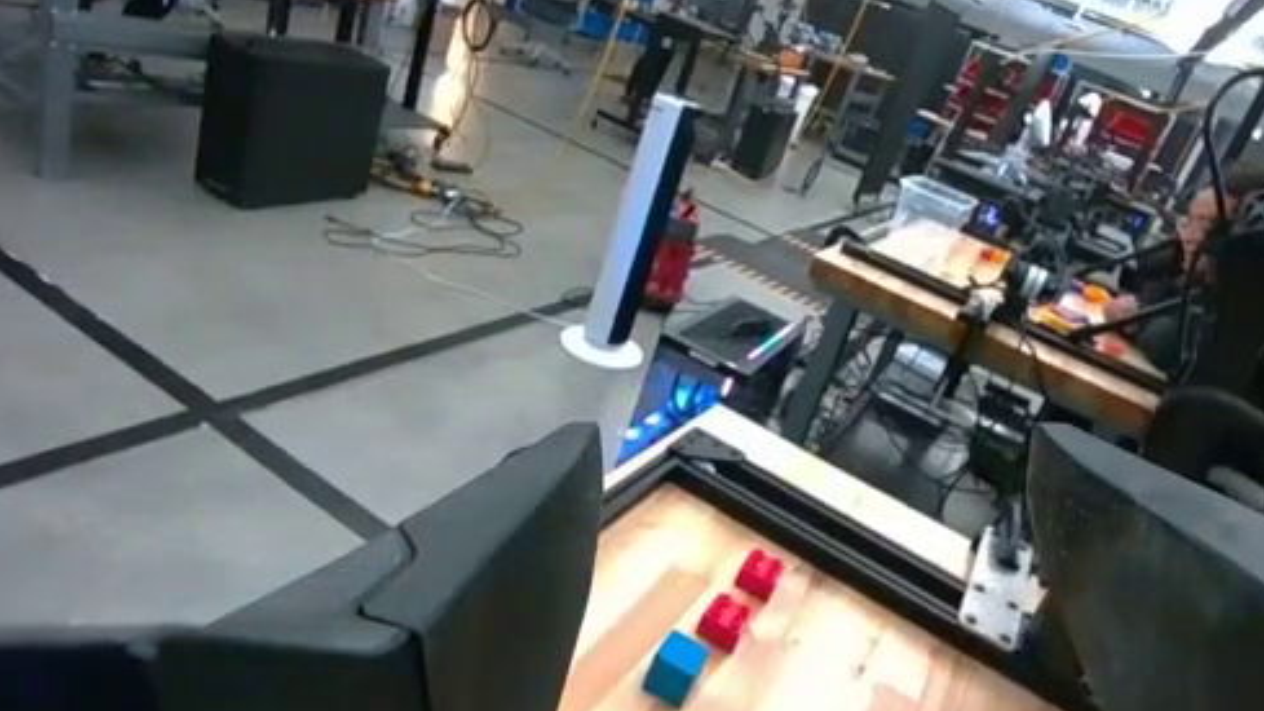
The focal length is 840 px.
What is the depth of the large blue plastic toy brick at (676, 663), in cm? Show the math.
True size ≈ 4.4 cm
Edges: (659, 700), (690, 637)
Size in the image = √((690 − 659)² + (700 − 637)²) = 70 px
Distance from the camera = focal length × true size / size in the image = 840 × 4.4 / 70 = 52.8 cm
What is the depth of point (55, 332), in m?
2.137
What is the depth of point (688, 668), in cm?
54.1
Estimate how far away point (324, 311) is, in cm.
270.0
